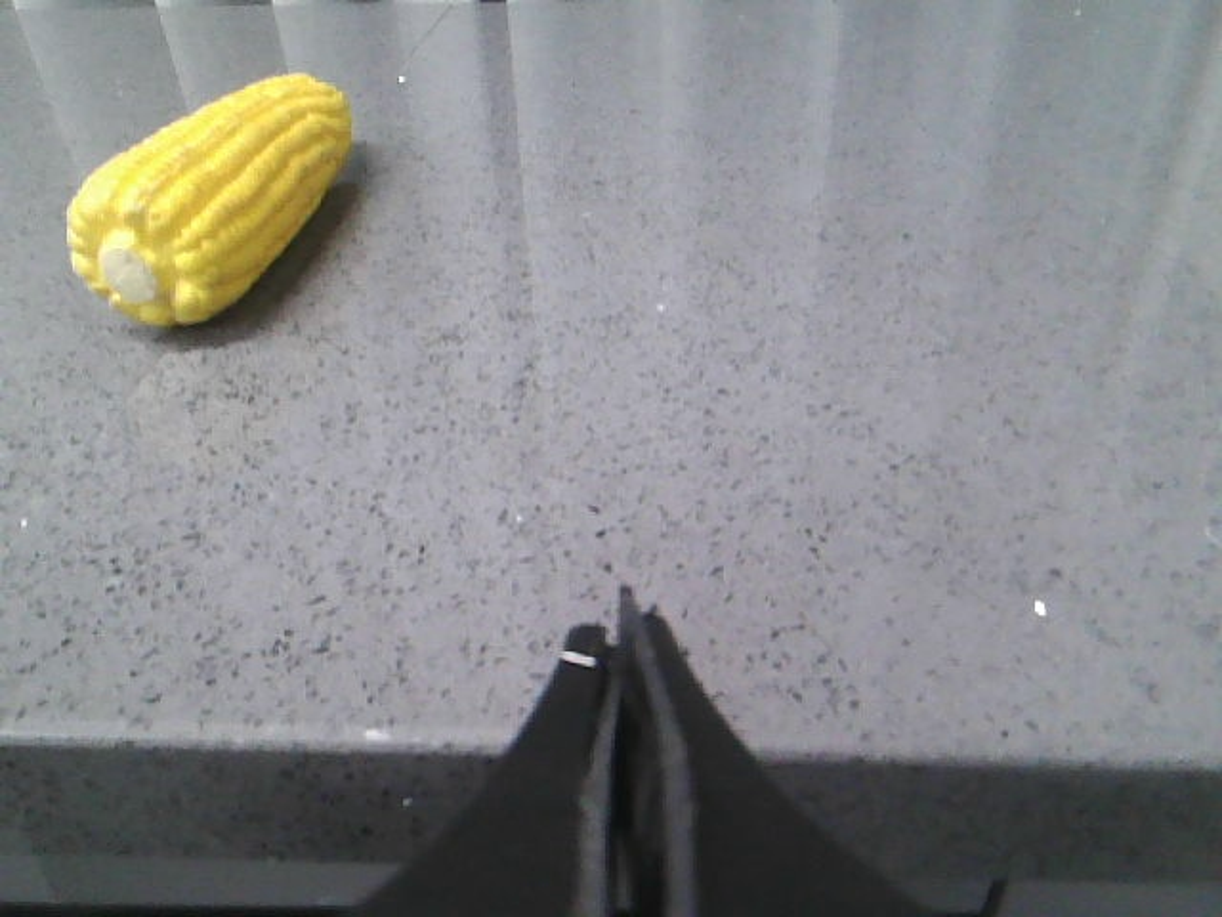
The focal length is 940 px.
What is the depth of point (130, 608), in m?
0.197
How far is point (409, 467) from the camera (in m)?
0.234
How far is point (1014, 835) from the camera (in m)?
0.171
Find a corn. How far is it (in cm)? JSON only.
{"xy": [180, 220], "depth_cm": 26.7}
